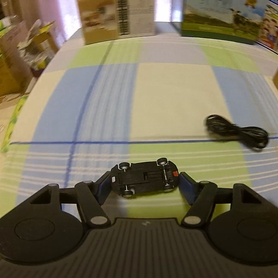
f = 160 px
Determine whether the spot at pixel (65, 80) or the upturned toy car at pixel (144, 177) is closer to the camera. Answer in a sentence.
From the camera's viewpoint, the closer of the spot at pixel (65, 80) and the upturned toy car at pixel (144, 177) is the upturned toy car at pixel (144, 177).
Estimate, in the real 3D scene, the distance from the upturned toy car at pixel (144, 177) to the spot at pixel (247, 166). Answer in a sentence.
In the real scene, the upturned toy car at pixel (144, 177) and the spot at pixel (247, 166) are separated by 133 millimetres, point to point.
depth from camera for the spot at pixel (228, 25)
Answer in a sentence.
Seen from the camera, the spot at pixel (228, 25) lies at a depth of 312 millimetres.
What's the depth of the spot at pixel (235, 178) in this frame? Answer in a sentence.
The estimated depth of the spot at pixel (235, 178) from the camera is 159 millimetres.
